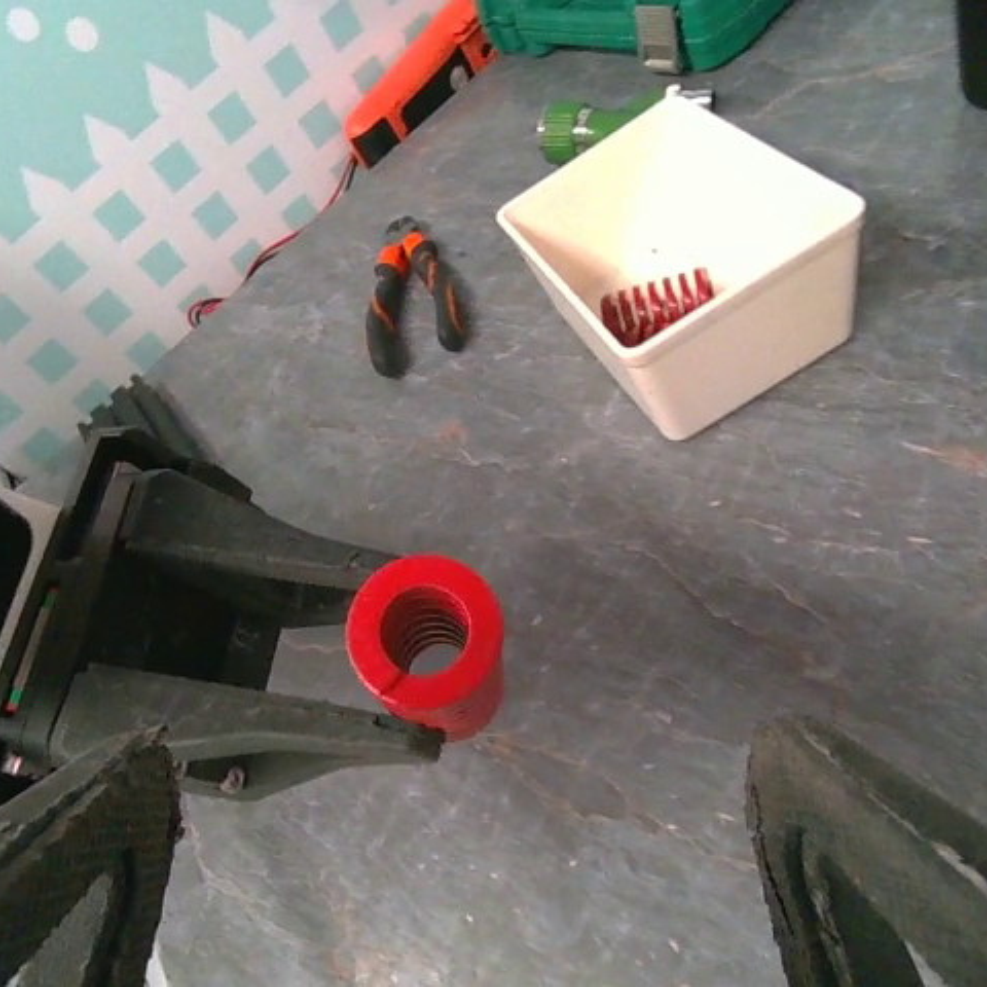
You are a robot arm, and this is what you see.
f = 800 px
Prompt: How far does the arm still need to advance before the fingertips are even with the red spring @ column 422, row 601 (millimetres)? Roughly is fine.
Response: Roughly 61 millimetres.

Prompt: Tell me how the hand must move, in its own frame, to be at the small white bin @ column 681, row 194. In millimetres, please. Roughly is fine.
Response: Right 121 millimetres, up 24 millimetres, forward 368 millimetres.

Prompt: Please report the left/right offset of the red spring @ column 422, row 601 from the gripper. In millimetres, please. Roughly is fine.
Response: Left 4 millimetres.

